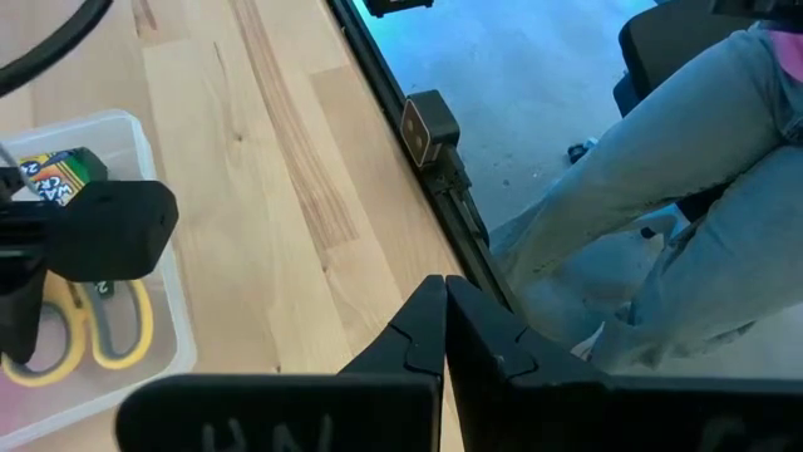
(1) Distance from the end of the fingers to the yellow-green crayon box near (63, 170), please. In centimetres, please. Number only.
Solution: 32
